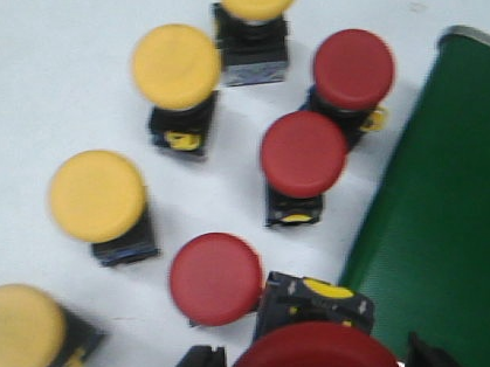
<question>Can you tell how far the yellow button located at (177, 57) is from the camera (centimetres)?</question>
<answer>24.8 cm.</answer>
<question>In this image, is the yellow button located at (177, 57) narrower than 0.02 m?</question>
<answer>No.</answer>
